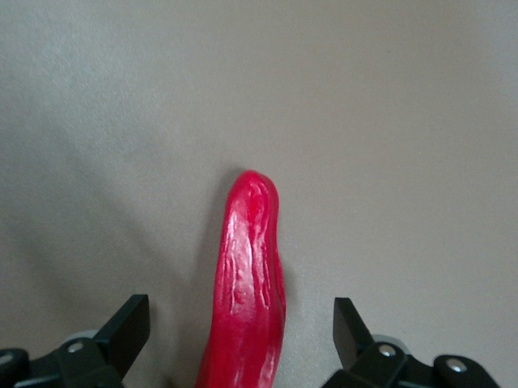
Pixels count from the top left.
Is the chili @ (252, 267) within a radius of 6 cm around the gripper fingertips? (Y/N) Y
